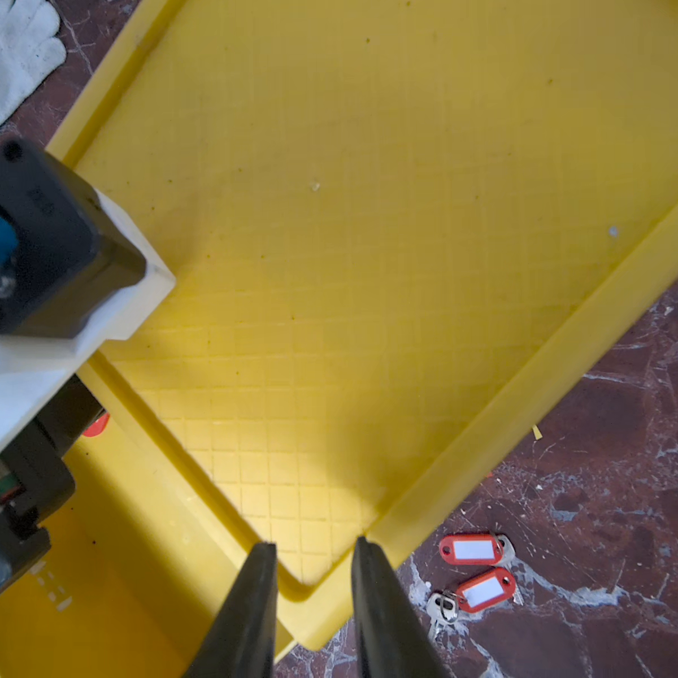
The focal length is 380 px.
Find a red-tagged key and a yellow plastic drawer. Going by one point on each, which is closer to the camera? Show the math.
Red-tagged key: at (492, 587), depth ≈ 31.0 cm
Yellow plastic drawer: at (421, 189), depth ≈ 11.5 cm
Comparison: 11.5 < 31.0
Closer: yellow plastic drawer
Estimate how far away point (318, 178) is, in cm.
12.3
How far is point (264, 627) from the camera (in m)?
0.076
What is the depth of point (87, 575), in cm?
22.5
